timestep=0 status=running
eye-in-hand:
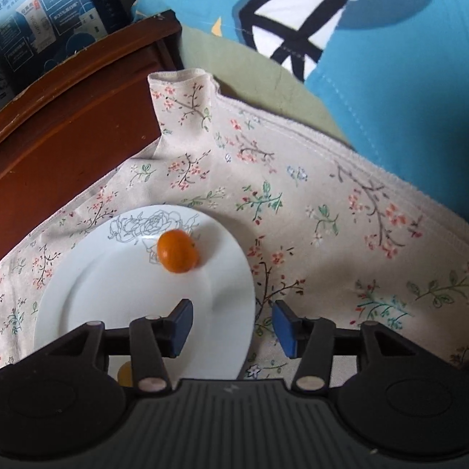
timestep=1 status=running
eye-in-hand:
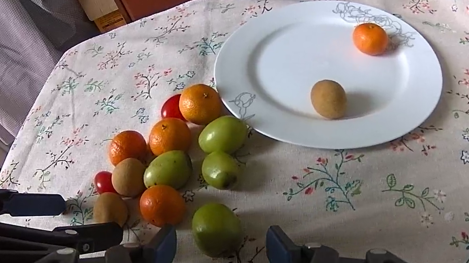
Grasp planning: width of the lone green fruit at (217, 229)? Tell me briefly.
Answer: The physical width of the lone green fruit at (217, 229) comes out to 28 millimeters.
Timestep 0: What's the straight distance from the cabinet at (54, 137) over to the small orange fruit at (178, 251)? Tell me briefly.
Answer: The cabinet at (54, 137) and the small orange fruit at (178, 251) are 207 millimeters apart.
